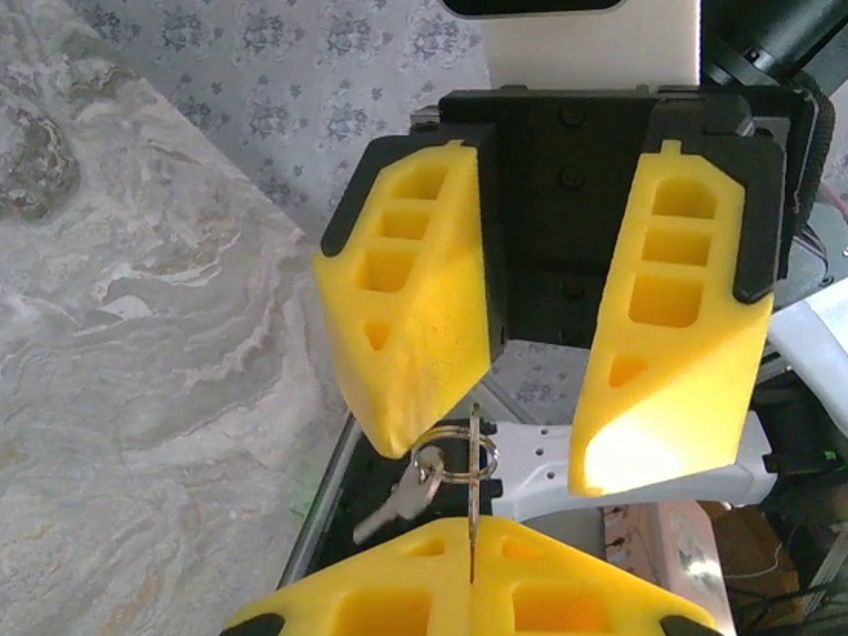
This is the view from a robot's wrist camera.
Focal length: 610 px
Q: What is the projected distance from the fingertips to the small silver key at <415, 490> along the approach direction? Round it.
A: 10 inches more.
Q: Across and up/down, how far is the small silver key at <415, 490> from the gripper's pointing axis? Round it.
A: The gripper should go 1 inch left and 8 inches down.
